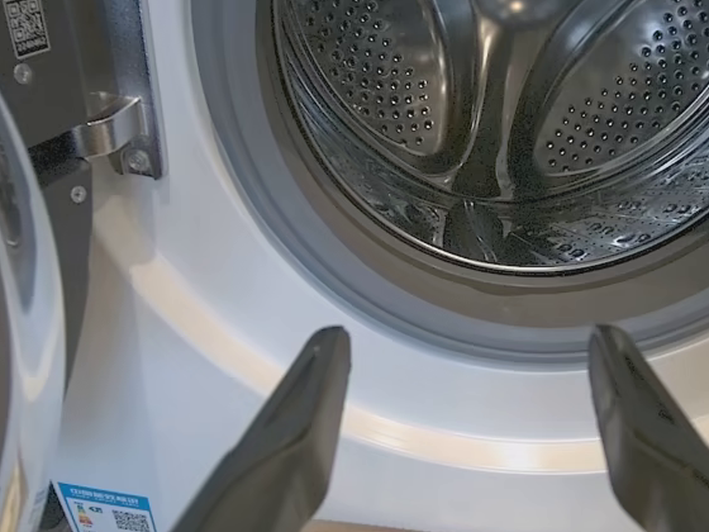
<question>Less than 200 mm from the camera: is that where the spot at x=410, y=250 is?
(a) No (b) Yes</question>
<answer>a</answer>
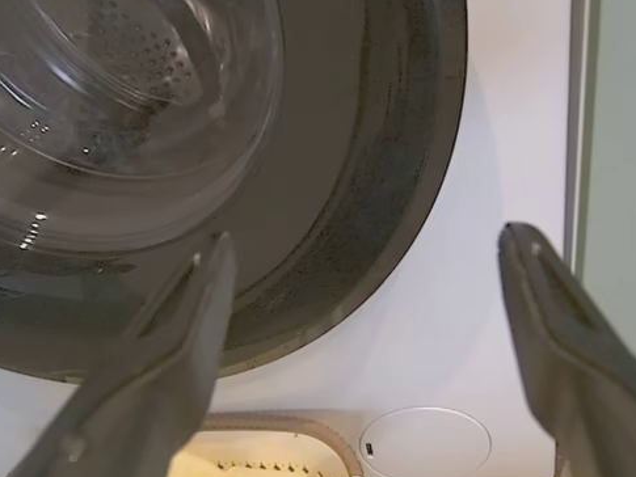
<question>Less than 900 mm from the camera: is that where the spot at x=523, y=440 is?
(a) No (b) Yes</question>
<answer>b</answer>
